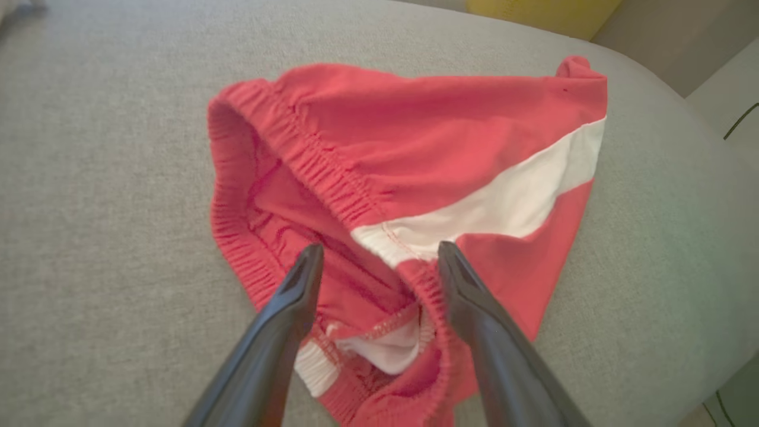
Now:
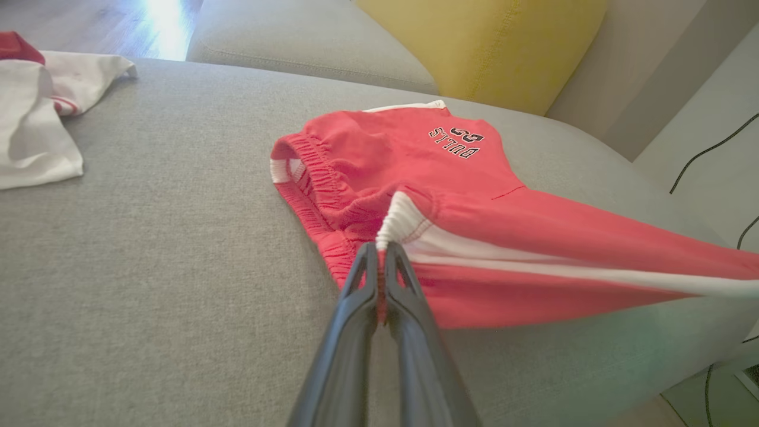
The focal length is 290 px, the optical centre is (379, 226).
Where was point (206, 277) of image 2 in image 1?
[170, 382]
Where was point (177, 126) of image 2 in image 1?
[103, 95]
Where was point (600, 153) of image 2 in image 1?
[670, 101]
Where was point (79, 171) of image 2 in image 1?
out of view
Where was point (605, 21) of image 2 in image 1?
out of view
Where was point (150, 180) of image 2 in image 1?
[65, 205]
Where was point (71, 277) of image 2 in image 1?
out of view
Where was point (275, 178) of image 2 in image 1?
moved
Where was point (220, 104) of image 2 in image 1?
[171, 46]
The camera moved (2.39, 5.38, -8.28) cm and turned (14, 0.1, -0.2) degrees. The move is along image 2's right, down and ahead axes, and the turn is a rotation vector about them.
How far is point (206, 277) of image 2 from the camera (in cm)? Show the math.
In image 1: (170, 382)
Lens distortion: too large to triangulate
Depth ≈ 17.3 cm
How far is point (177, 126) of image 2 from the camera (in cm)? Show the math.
In image 1: (103, 95)
Lens distortion: too large to triangulate
Depth ≈ 25.1 cm
